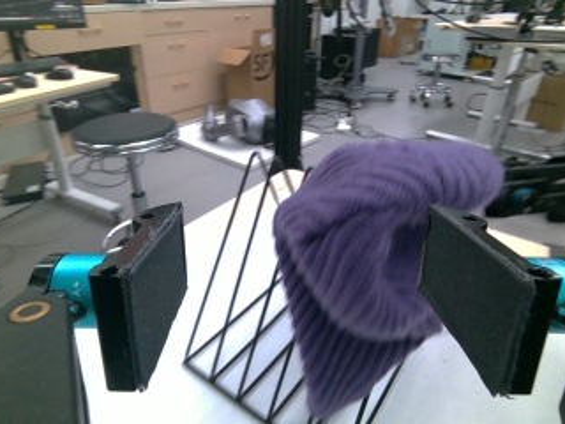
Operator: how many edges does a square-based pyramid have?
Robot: A square-based pyramid has eight edges.
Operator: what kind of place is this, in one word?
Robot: Lab
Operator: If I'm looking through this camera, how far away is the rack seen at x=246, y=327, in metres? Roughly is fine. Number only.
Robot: 0.4
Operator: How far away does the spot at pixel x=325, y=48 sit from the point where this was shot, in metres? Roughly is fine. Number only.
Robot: 3.7
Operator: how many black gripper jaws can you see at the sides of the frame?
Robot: There are two black gripper jaws.
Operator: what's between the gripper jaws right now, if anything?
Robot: a purple ribbed knit item
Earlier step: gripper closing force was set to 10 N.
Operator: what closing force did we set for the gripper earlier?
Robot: The closing force was set to 10 N.
